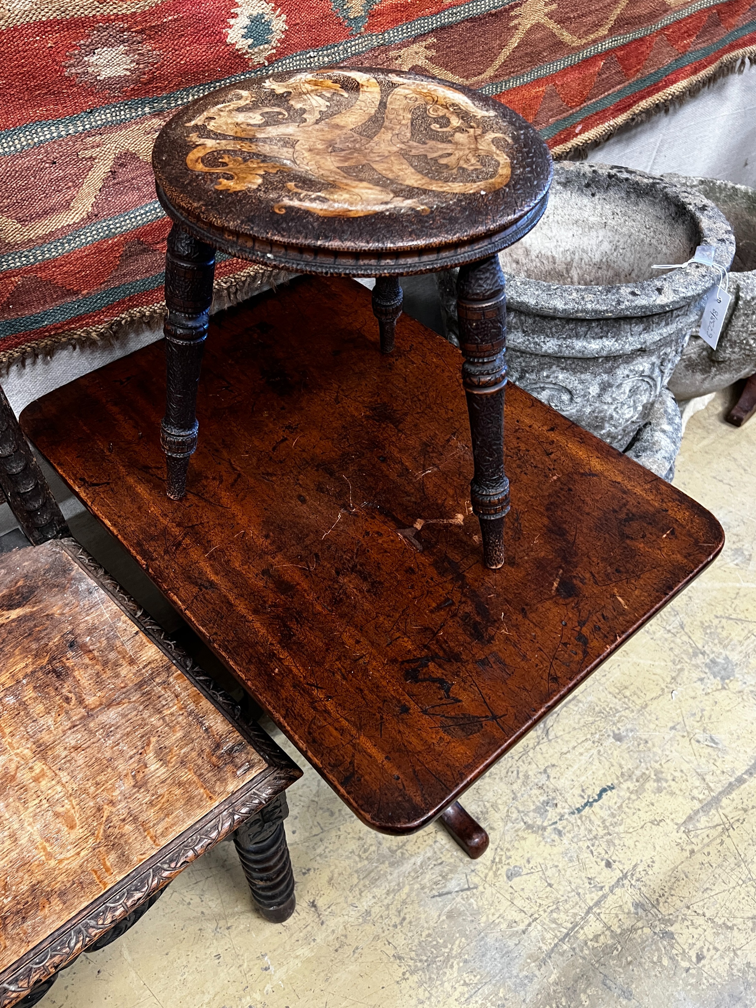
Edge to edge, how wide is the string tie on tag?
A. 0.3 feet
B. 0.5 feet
A
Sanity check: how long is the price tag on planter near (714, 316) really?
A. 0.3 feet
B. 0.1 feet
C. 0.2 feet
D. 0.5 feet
A
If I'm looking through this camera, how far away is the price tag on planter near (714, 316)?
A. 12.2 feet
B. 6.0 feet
B
